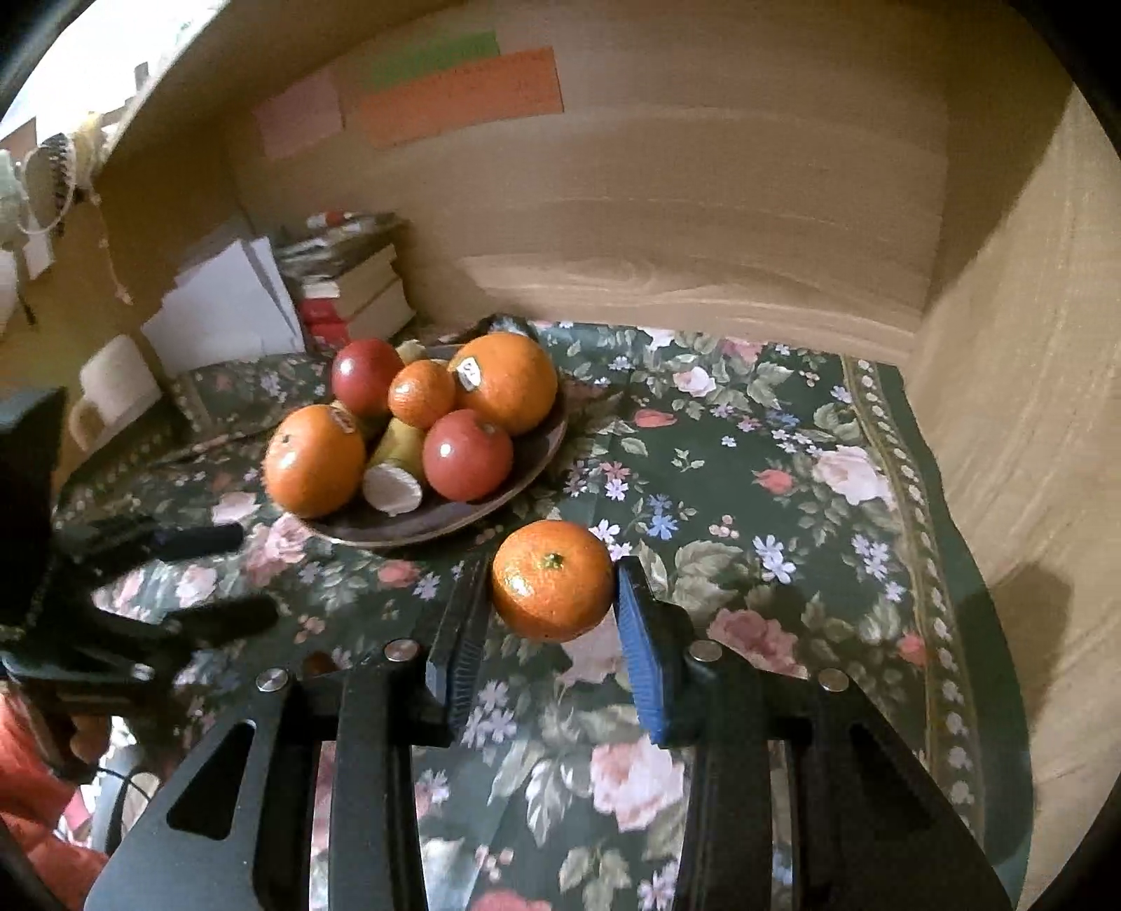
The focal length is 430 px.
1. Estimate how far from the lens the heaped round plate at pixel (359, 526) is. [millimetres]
The heaped round plate at pixel (359, 526) sits about 222mm away.
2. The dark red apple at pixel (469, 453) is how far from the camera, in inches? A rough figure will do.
Roughly 8in.
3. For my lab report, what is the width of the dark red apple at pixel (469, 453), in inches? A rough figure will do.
Looks like 2in.
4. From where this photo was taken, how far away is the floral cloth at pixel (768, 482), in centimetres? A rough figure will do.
The camera is 22cm from the floral cloth at pixel (768, 482).
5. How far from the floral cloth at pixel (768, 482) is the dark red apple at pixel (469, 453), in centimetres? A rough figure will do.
That's roughly 16cm.
